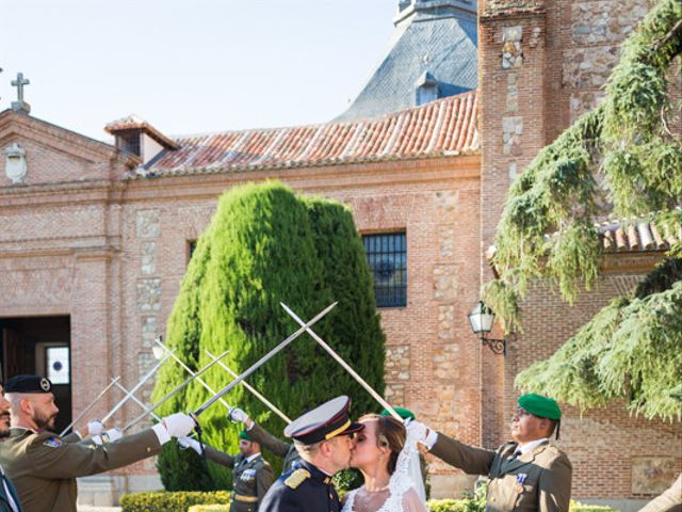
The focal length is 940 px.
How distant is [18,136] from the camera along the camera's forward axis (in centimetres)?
2095

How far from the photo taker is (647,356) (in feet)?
33.2

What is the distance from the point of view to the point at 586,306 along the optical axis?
47.9 feet

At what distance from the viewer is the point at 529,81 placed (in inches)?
670

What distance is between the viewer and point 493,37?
17125 millimetres

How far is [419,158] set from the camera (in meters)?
18.4

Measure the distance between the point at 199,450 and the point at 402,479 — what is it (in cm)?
246

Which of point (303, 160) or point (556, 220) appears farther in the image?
point (303, 160)

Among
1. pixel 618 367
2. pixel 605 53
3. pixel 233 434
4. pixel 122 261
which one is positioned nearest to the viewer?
pixel 618 367

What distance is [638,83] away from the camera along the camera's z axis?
372 inches

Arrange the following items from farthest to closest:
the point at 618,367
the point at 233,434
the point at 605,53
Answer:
the point at 605,53 > the point at 233,434 > the point at 618,367

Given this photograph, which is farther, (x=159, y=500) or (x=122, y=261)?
(x=122, y=261)

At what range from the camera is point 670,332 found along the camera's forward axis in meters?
10.2

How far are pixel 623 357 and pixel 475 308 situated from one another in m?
4.87

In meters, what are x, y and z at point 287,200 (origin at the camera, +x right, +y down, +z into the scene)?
(-0.87, -0.91, 15.30)

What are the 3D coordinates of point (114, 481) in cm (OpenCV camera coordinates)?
(-474, 472, 1978)

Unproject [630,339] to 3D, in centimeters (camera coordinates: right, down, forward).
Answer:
(317, 92, 1035)

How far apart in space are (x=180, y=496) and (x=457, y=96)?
11444 mm

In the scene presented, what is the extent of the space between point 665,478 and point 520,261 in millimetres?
5004

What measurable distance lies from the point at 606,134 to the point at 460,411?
9.27 meters

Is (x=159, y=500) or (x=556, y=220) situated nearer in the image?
(x=556, y=220)

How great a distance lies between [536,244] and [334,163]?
27.9 feet

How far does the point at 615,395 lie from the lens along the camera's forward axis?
11820 millimetres
